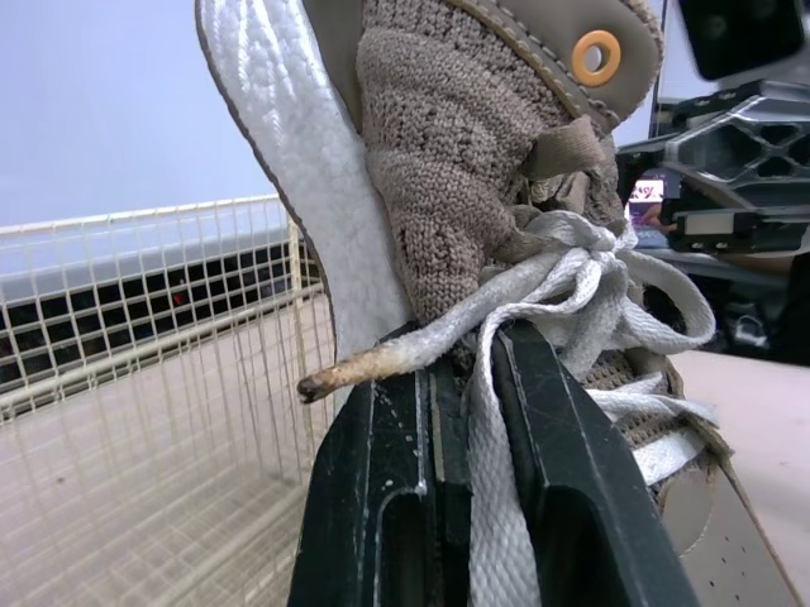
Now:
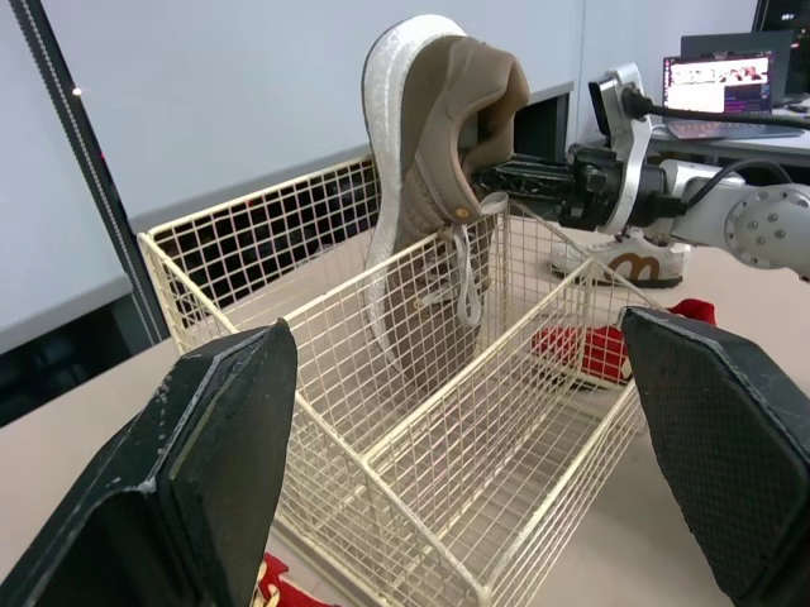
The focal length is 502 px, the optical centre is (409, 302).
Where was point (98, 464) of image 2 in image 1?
on the gripper
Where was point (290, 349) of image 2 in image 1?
on the gripper
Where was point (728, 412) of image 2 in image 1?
on the gripper
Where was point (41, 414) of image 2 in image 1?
out of view
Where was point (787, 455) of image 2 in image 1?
on the gripper
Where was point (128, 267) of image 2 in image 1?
out of view
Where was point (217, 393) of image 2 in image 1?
on the gripper
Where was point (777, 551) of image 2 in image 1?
on the gripper
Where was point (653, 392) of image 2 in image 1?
on the gripper
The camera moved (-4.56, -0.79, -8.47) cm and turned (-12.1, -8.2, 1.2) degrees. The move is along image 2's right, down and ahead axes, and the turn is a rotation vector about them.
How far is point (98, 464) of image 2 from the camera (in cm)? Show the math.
Same point in image 1: it moves with the camera, so can't triangulate
Estimated depth ~ 5.8 cm
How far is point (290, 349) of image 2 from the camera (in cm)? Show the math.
Same point in image 1: it moves with the camera, so can't triangulate
Estimated depth ~ 9.7 cm
